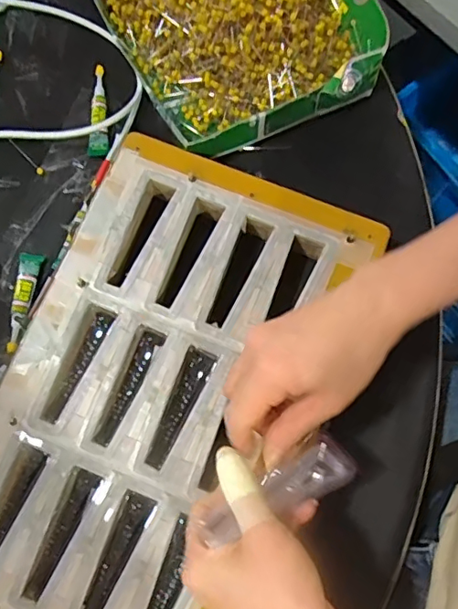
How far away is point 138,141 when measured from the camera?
439 mm

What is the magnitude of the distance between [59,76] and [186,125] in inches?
5.12

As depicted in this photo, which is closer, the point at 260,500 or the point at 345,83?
the point at 260,500

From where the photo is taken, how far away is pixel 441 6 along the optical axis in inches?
20.20

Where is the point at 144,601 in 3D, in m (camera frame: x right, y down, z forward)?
(-0.056, 0.199, 0.352)

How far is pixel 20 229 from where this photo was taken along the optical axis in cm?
45.8

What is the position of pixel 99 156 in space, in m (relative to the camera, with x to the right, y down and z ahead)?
(-0.113, -0.128, 0.474)

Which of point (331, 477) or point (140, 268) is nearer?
point (331, 477)

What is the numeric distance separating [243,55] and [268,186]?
0.13 meters

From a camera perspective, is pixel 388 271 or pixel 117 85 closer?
pixel 388 271

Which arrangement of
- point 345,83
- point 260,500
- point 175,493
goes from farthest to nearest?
1. point 345,83
2. point 175,493
3. point 260,500

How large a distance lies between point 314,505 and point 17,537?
20.4 cm

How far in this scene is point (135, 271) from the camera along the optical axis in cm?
41.3

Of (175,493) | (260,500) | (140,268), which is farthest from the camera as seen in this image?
(140,268)

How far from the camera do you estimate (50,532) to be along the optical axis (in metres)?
0.37

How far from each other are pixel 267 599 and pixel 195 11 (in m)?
0.44

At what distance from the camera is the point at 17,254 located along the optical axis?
45.2 centimetres

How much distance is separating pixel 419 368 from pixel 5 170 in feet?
1.25

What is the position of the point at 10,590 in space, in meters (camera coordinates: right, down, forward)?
(-0.147, 0.192, 0.352)

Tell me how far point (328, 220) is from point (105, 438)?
23.5 centimetres

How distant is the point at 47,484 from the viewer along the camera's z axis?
37.3cm

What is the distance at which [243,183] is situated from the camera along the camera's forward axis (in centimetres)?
42.8

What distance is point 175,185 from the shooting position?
0.43m
